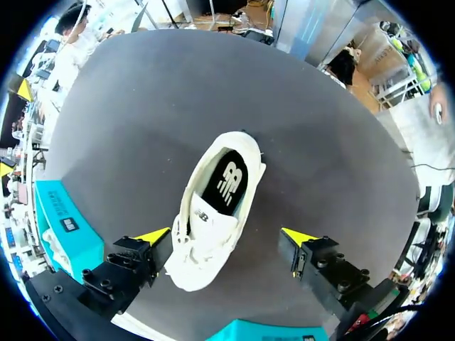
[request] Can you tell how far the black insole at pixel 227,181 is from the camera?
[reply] The camera is 0.218 m from the black insole at pixel 227,181.
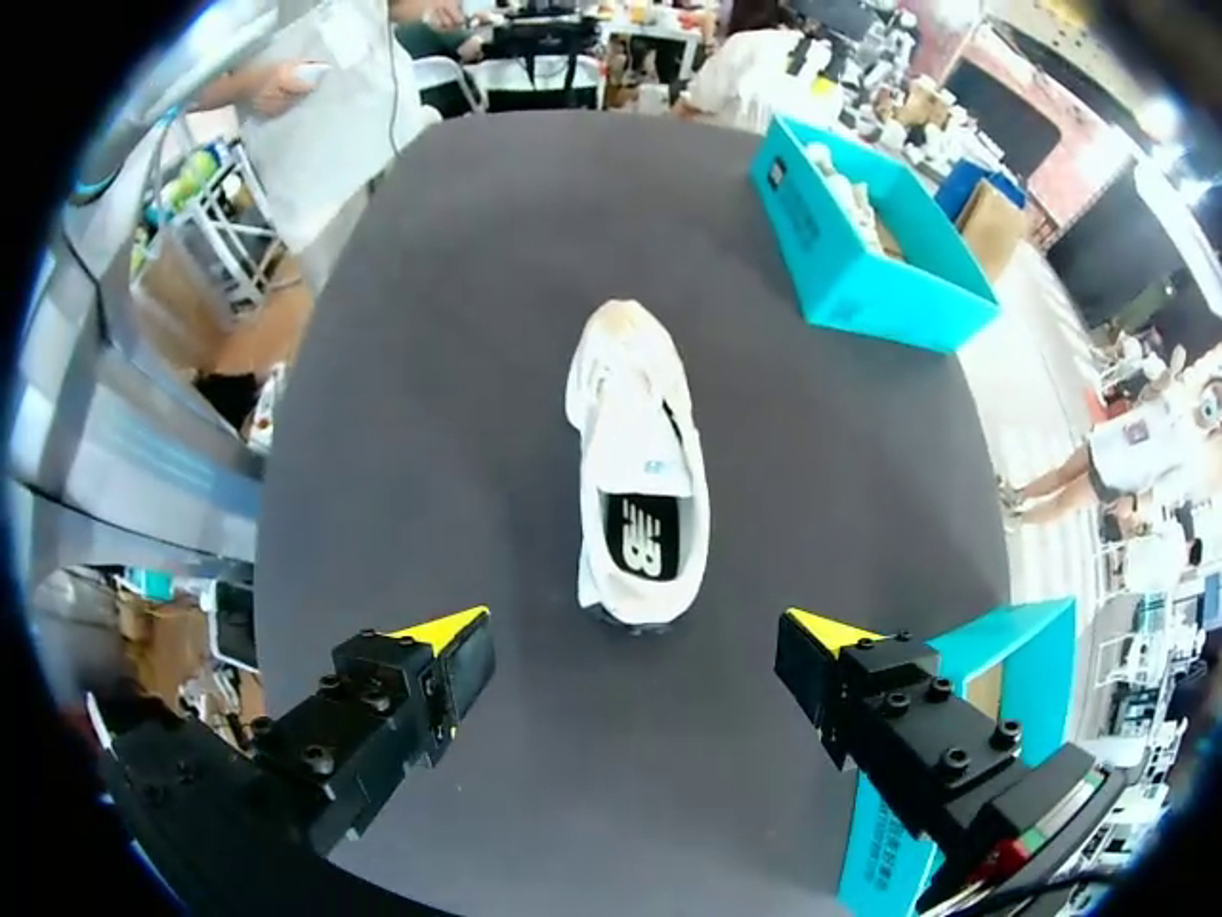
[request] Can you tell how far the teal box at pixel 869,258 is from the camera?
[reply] The camera is 0.328 m from the teal box at pixel 869,258.
